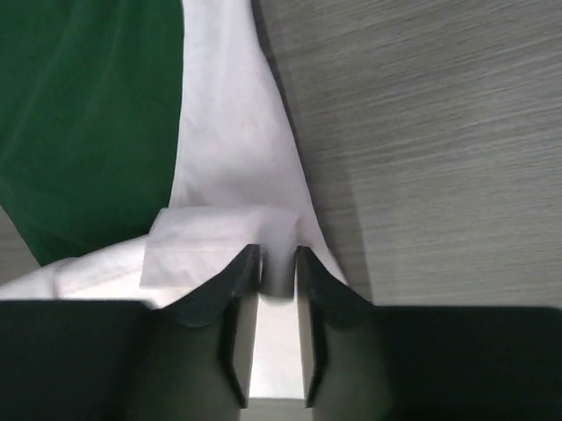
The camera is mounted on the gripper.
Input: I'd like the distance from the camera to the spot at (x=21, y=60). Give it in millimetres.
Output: 251
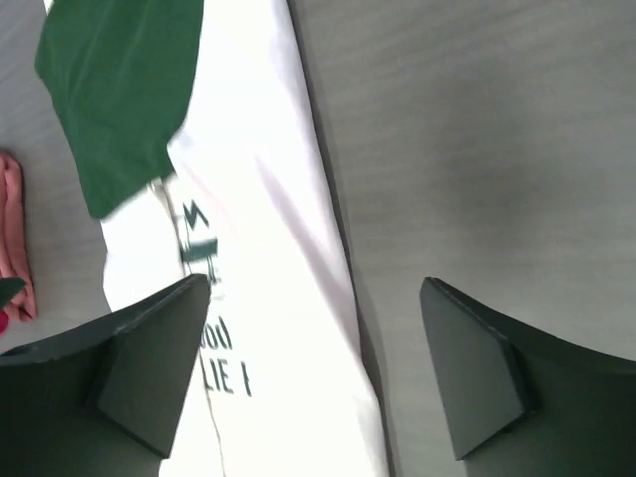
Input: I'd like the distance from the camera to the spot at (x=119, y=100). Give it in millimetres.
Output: 325
